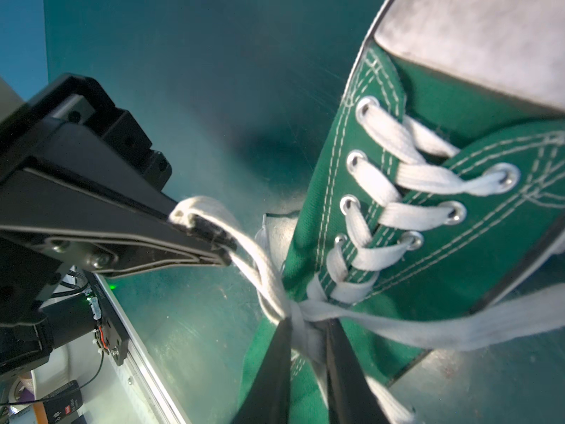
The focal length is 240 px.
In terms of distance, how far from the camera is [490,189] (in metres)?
0.065

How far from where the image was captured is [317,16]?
0.122 metres

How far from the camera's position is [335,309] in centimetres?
9.2

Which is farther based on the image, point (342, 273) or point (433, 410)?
point (433, 410)

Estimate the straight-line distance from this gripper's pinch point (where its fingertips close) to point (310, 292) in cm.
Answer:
1.4

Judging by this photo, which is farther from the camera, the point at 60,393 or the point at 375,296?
the point at 60,393

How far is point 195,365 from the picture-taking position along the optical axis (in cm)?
28.3

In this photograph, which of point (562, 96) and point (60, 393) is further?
point (60, 393)

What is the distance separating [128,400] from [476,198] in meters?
0.563

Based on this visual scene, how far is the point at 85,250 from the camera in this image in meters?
0.118

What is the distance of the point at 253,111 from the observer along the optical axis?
163 millimetres

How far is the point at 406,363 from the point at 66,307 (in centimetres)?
49.6

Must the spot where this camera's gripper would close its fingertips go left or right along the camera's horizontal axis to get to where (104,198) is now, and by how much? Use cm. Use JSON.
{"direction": "left", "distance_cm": 7.6}

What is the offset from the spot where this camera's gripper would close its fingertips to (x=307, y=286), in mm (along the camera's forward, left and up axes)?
(11, -4, 13)

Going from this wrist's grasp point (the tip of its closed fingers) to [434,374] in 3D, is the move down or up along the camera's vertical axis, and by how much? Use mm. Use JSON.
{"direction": "down", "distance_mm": 34}

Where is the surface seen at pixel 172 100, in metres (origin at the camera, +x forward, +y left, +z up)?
(0.220, 0.098, 0.095)

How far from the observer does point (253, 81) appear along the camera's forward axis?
0.158 metres

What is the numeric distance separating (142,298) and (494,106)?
1.305 ft

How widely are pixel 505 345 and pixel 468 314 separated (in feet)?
0.125

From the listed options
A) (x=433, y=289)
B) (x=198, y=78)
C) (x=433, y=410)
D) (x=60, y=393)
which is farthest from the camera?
(x=60, y=393)

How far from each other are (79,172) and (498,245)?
0.491ft

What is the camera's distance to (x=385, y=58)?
0.235 feet

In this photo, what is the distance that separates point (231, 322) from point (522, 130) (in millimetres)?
230

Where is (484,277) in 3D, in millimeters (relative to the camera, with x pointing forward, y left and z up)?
(78, -69, -21)

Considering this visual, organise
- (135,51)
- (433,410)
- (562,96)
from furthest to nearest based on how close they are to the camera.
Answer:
(135,51) > (433,410) > (562,96)

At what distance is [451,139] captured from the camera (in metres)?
0.068

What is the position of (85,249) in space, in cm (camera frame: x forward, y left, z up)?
(11.8, 8.7, -1.5)
